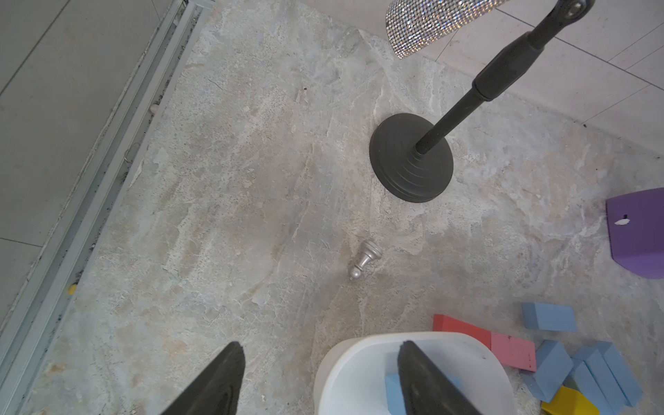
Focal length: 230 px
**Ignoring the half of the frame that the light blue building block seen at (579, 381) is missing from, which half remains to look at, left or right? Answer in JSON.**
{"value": "right"}

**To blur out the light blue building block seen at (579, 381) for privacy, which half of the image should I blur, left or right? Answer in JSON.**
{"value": "right"}

